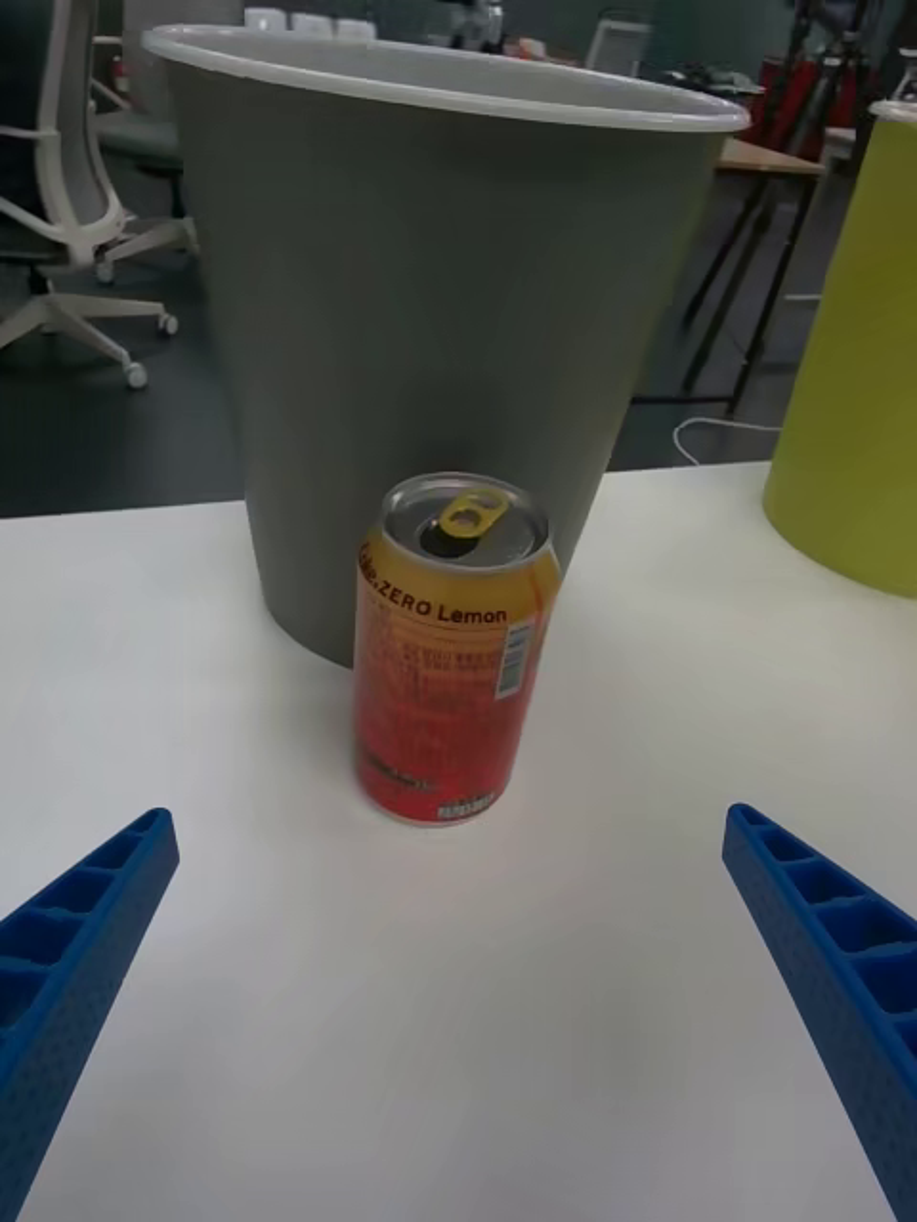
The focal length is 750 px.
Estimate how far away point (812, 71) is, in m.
2.680
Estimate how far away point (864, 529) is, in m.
0.439
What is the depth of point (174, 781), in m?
0.292
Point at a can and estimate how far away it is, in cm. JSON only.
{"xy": [451, 650], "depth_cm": 22.5}
